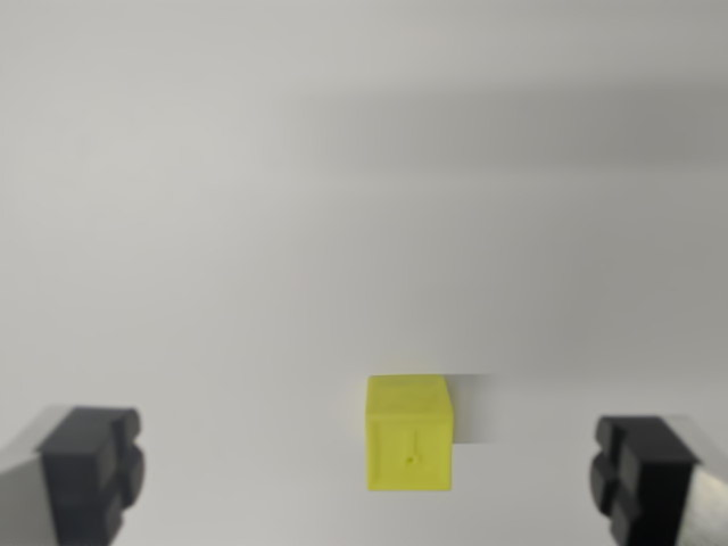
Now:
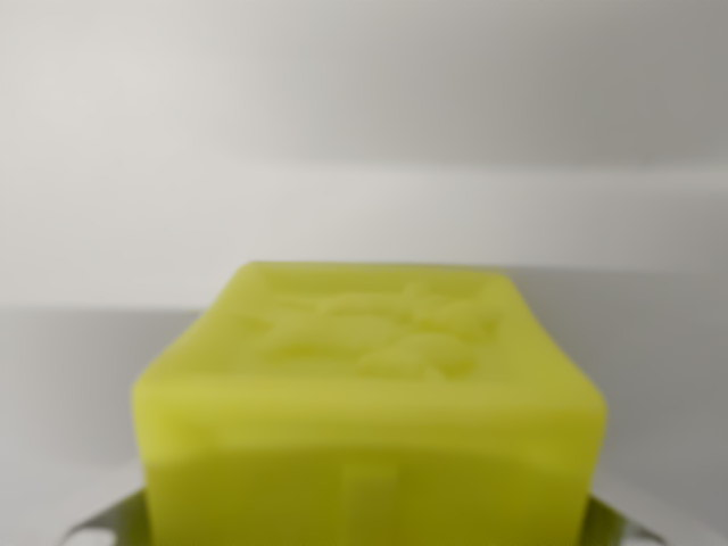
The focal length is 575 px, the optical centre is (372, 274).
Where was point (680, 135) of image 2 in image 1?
[487, 339]
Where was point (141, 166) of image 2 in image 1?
[344, 353]
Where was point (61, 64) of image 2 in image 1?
[325, 329]
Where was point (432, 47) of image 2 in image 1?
[420, 321]
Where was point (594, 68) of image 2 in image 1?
[462, 324]
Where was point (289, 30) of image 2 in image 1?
[384, 319]
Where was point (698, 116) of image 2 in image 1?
[491, 334]
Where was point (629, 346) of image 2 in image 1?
[482, 393]
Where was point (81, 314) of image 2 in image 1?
[326, 392]
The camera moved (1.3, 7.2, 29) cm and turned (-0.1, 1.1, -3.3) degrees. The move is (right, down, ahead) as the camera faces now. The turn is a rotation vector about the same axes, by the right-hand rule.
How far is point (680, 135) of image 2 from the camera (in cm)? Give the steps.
Same point in image 1: (487, 339)
Lens distortion: small
Corrected for the turn = (487, 339) rotated by (0.1, -1.1, 3.3) degrees = (472, 344)
Shift in y = 344 - 135 = 209 px
Pixels from centre = 344 - 274 = 70 px
Depth = (focal length * move down - pixels from centre * move ahead) / shift = (575 * 7.2 - 70 * 29) / 209 = (4140 - 2030) / 209 = 2110 / 209 = 10.1 cm
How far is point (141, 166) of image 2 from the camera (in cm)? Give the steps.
Same point in image 1: (344, 353)
Lens distortion: small
Corrected for the turn = (344, 353) rotated by (0.1, -1.1, 3.3) degrees = (328, 350)
Shift in x = 328 - 141 = 187 px
Pixels from centre = 328 - 372 = -44 px
Depth = (focal length * move right - pixels from centre * move ahead) / shift = (575 * 1.3 - (-44) * 29) / 187 = (747.5 - (-1276)) / 187 = 2023.5 / 187 = 10.8 cm
